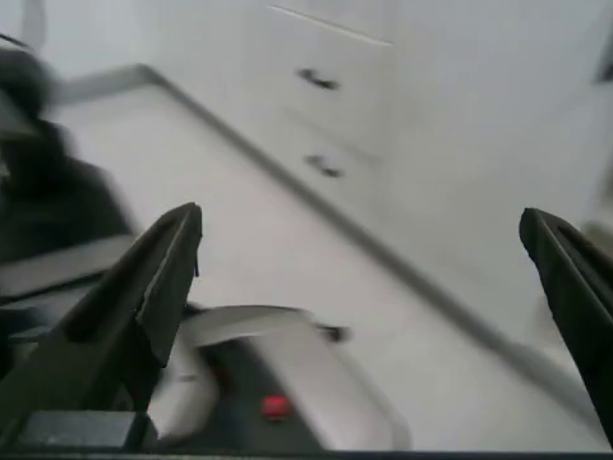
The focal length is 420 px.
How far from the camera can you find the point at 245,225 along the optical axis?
1.158m

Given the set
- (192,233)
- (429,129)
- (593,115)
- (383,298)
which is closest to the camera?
(192,233)

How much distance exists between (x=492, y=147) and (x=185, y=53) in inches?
48.44

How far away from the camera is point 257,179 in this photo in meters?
1.304

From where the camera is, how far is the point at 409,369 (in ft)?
2.670

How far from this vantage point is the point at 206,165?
138.0 centimetres

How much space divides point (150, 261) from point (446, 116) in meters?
0.641

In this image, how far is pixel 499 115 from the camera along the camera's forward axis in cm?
57.2

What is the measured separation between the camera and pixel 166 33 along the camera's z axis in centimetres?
155.4

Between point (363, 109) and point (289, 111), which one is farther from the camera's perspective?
point (289, 111)

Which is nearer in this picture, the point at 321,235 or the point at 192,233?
the point at 192,233

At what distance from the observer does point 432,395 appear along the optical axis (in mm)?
769

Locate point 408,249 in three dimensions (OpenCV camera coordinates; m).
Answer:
(0.224, 0.042, 0.907)

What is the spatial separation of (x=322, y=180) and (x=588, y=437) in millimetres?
775

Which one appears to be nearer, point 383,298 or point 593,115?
point 593,115

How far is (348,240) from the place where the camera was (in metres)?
1.083

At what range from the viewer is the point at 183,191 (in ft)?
4.260

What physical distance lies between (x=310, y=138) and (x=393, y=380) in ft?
1.955

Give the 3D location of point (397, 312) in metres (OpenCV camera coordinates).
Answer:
(0.202, 0.181, 0.912)

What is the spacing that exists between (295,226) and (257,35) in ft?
1.614

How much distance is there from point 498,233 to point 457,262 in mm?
134

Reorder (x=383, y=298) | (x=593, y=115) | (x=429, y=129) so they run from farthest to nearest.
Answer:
(x=383, y=298)
(x=429, y=129)
(x=593, y=115)

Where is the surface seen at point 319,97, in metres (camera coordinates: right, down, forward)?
(0.031, -0.295, 0.925)
